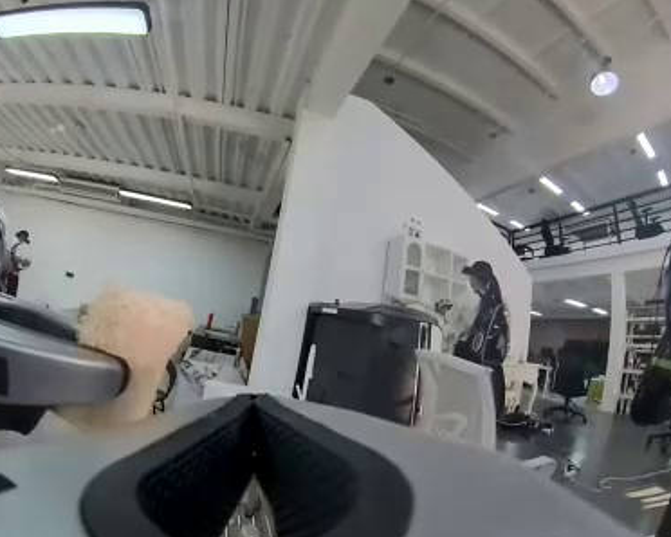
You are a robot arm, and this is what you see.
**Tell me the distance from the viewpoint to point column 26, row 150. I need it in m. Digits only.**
2.170

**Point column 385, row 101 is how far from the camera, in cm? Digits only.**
545.5

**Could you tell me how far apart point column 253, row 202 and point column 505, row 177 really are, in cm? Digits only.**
572.3

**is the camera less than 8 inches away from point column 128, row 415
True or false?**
True

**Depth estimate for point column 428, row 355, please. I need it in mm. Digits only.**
1137

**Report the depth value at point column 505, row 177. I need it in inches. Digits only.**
234.0

